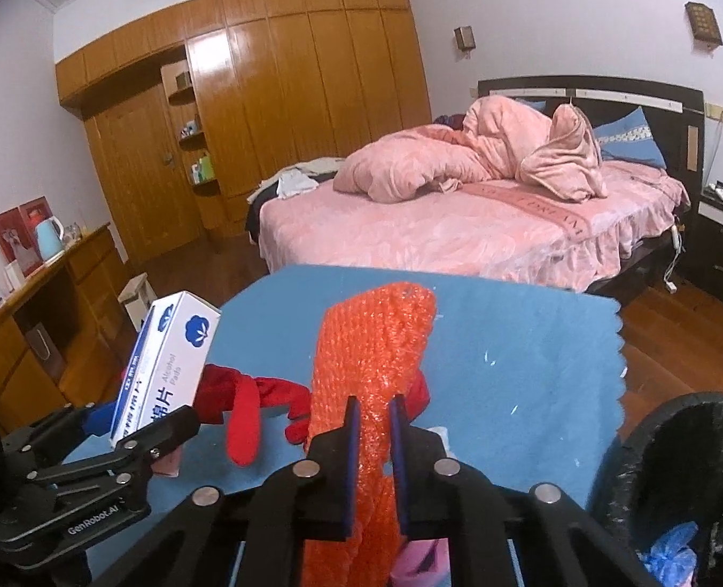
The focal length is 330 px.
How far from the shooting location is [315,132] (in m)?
2.92

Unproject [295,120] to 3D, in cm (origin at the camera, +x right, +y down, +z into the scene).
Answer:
(-63.4, -166.6, 279.1)

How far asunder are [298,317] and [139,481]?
0.37 metres

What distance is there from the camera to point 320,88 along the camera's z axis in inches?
107.91

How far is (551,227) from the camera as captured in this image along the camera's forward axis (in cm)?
74.4

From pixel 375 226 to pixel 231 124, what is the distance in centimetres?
250.6

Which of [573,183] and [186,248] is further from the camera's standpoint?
[186,248]

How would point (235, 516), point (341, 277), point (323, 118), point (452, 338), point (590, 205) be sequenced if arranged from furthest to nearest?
point (323, 118) → point (590, 205) → point (341, 277) → point (452, 338) → point (235, 516)

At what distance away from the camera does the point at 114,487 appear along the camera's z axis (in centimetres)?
8.2

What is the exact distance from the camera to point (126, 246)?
296.0 cm

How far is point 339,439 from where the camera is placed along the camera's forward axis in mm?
89

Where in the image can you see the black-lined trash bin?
(705,491)

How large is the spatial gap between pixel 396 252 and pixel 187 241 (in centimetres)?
328.1

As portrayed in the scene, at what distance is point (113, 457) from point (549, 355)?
14.49 inches

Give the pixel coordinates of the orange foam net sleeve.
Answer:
[368, 384]

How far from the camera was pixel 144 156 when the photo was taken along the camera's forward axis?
268.9 centimetres

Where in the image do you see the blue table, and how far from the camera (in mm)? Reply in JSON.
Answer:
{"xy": [524, 362], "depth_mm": 300}

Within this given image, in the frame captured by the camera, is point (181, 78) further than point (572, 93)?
Yes

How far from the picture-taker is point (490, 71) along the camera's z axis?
224.9 cm

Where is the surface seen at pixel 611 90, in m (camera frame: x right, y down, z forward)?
(1.531, -1.337, 1.312)
